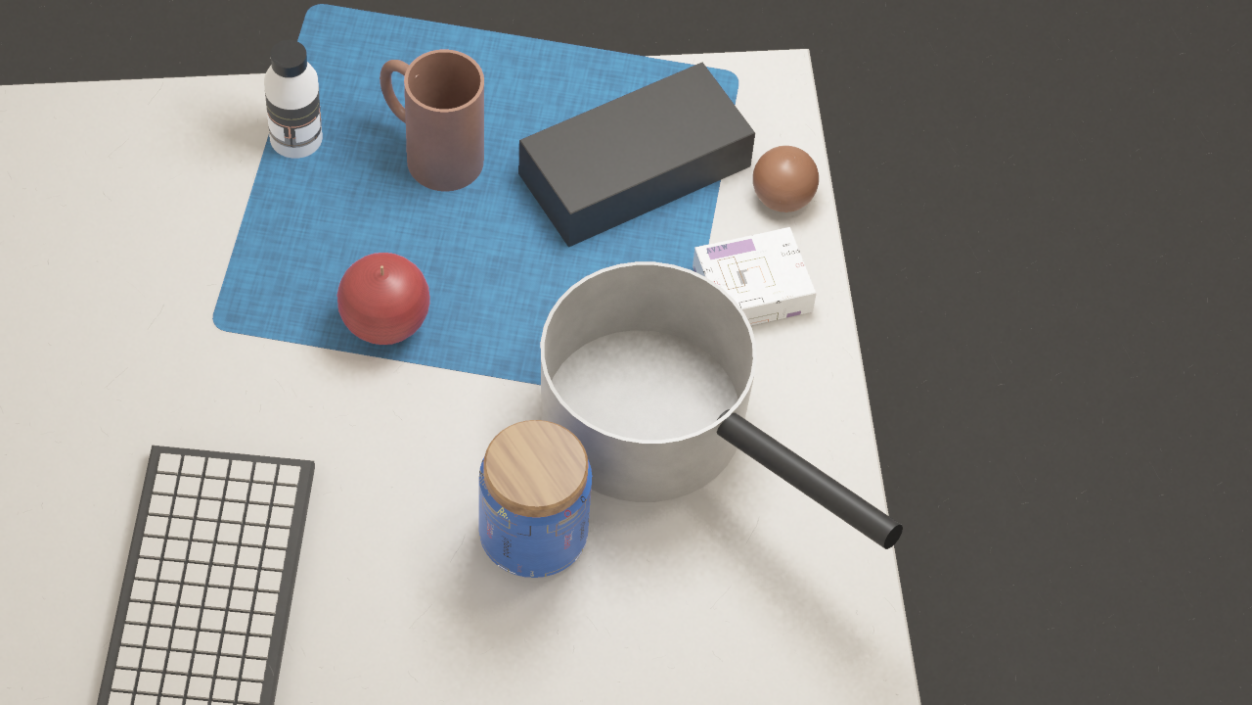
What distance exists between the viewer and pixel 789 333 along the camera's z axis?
2.229 metres

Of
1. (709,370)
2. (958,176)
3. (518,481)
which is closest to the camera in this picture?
(518,481)

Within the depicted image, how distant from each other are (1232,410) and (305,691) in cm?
132.1

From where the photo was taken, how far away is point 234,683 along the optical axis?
2013mm

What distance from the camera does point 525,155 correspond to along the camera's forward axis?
2265 millimetres

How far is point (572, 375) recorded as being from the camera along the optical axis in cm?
219.1

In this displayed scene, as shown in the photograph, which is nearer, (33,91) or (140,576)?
(140,576)

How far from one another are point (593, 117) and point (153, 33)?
1.065 metres

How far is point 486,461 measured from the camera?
202.3 cm

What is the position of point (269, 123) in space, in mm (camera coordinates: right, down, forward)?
(-304, -195, 2283)

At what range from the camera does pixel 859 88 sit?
3.188 meters

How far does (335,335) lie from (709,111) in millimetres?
374

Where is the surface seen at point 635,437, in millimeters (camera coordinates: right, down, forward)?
(7, 68, 2162)

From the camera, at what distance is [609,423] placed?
216.8cm

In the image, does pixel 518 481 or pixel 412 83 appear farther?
pixel 412 83

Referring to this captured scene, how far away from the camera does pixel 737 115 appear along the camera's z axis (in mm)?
2289

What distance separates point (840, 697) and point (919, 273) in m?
1.071
